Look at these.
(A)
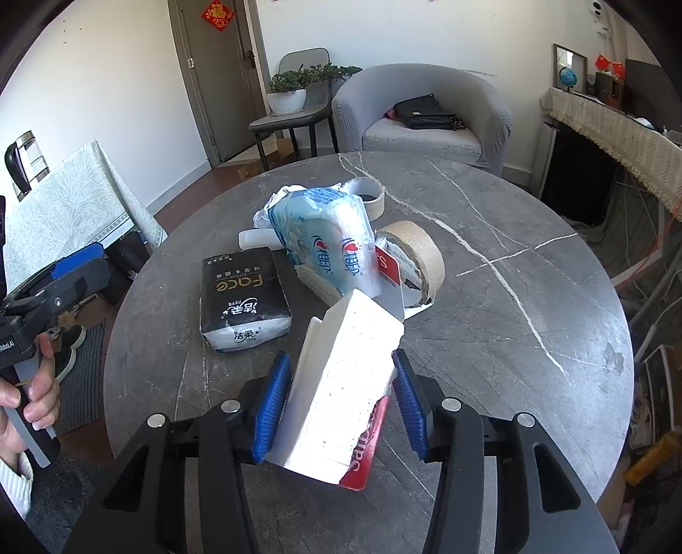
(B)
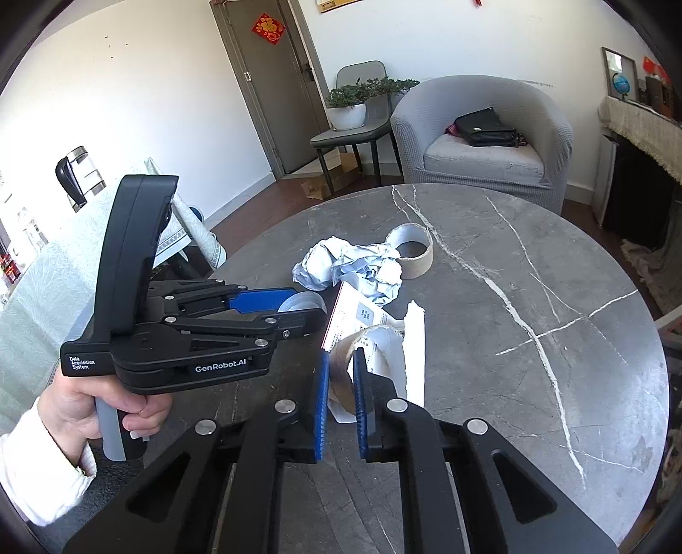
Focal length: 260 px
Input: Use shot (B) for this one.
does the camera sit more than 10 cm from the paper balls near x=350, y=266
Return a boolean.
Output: True
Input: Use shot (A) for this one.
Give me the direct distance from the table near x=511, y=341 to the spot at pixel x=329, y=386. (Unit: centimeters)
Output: approx 11.7 cm
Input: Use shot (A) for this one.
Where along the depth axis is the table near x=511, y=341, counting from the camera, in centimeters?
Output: Estimated at 13.3 cm.
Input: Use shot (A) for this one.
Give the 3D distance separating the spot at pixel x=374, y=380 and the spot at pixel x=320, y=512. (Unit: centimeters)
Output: Best guess: 7.2 cm.
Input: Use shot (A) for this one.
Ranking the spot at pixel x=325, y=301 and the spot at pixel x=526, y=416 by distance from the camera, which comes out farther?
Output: My answer is the spot at pixel x=325, y=301.
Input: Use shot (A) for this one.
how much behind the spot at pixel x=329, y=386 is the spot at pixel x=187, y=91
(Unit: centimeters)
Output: 136.9 cm more distance.
